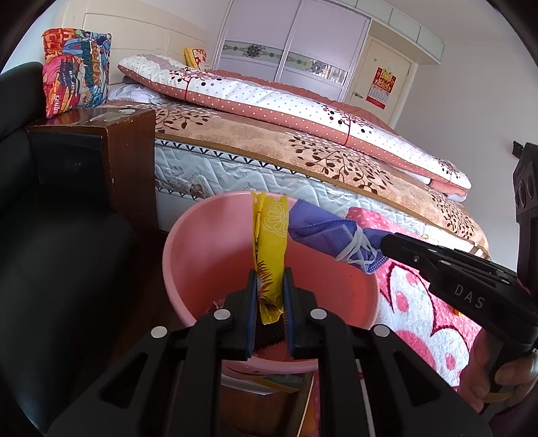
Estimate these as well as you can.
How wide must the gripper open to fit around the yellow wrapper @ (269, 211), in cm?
1.8
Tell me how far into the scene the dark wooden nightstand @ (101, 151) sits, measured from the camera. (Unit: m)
0.287
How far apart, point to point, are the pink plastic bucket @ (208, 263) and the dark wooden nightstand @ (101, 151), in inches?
12.4
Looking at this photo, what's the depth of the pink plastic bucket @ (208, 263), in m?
0.264
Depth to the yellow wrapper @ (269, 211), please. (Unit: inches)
5.6
